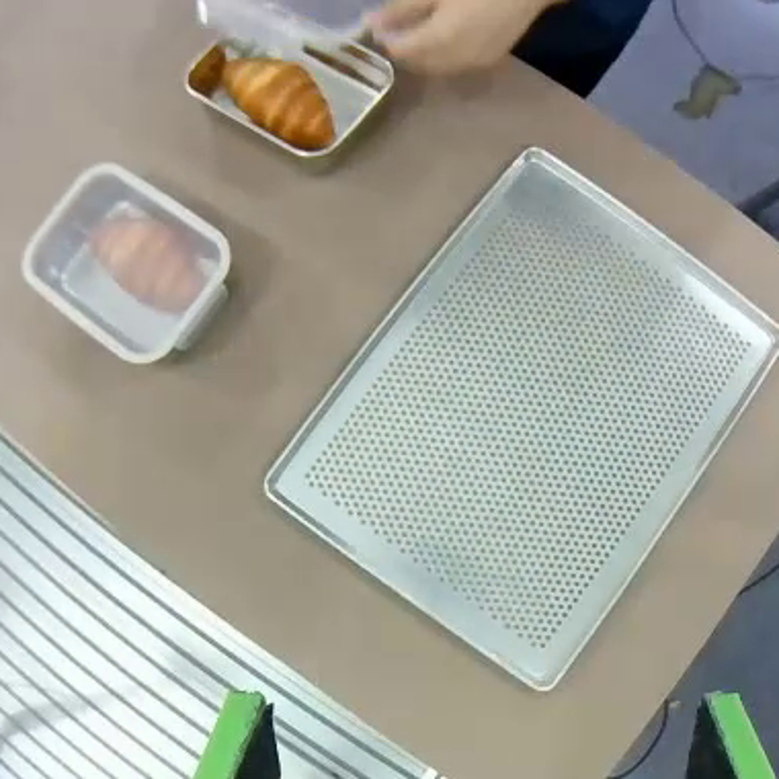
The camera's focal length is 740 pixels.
Q1. Camera distance of the bread at [279, 97] in centimetres? Number only.
A1. 59.6

Q2. To pick up the perforated metal tray at [525, 413], how wide is it across in centimetres? Number only.
A2. 30.8

Q3. Quick one: depth of the perforated metal tray at [525, 413] in centimetres? Number only.
A3. 64.4

Q4. How far into the scene is the open metal airtight container at [339, 93], counting from the camera in centimetres? Number only.
A4. 64.3

